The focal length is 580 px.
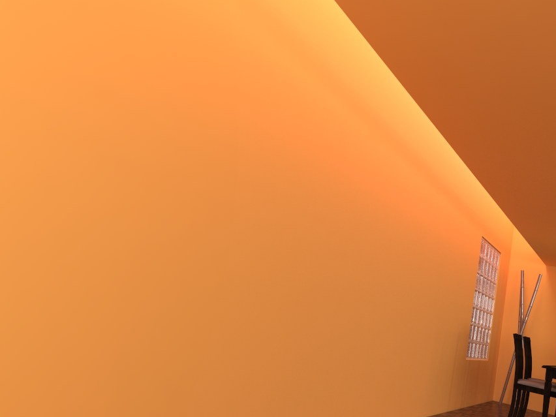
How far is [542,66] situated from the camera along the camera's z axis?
2119 millimetres

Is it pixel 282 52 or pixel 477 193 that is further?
pixel 477 193

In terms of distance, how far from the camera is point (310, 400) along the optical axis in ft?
9.70

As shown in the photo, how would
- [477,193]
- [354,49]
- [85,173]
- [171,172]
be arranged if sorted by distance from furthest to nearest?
[477,193], [354,49], [171,172], [85,173]

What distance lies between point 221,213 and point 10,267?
865 mm

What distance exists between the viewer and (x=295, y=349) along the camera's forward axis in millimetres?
2775

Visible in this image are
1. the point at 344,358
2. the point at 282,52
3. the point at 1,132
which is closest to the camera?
the point at 1,132

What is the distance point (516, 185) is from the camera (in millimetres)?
3781

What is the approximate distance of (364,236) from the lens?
336cm

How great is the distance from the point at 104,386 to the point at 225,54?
122 cm

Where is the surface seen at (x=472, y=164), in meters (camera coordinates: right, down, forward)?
(1.19, -0.27, 3.50)

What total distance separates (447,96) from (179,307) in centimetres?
149

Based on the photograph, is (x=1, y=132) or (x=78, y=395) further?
(x=78, y=395)

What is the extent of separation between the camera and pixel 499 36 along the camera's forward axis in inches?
77.7

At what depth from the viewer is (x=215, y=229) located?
2.18 m

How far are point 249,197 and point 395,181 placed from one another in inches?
63.5

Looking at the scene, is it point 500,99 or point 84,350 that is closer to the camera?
point 84,350

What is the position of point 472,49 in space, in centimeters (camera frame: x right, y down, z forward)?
(72, -58, 210)

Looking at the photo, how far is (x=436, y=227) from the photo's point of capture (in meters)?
4.55

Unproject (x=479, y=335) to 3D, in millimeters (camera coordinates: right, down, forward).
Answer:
(2168, 1365, 6186)

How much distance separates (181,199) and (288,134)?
732 millimetres

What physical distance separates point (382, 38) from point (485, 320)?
5.02 meters

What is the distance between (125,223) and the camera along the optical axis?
1.81 metres
